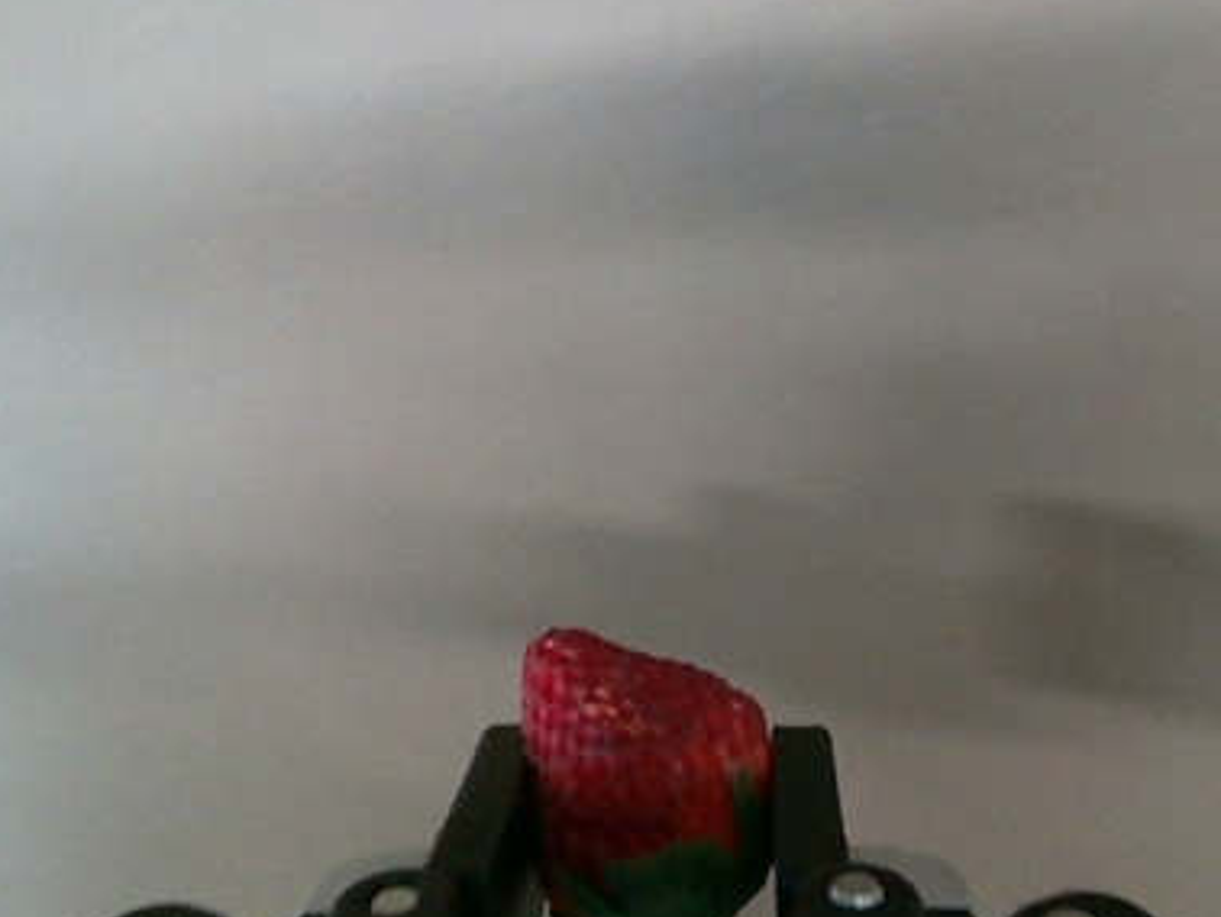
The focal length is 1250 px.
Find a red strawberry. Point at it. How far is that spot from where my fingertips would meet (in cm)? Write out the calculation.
Where the fingertips would meet: pixel (659, 802), depth ≈ 16.4 cm
Red strawberry: pixel (641, 753), depth ≈ 13.7 cm
Forward = object depth - fingertip depth = 13.7 - 16.4 = -2.7 cm
Right of the fingertips ≈ 0.0 cm
Down from the fingertips ≈ -1.5 cm
Distance = √(forward² + right² + down²) = √((-2.7)² + 0.0² + (-1.5)²) = 3.1 cm
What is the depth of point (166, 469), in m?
0.297
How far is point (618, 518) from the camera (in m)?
0.241
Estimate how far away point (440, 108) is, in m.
0.235
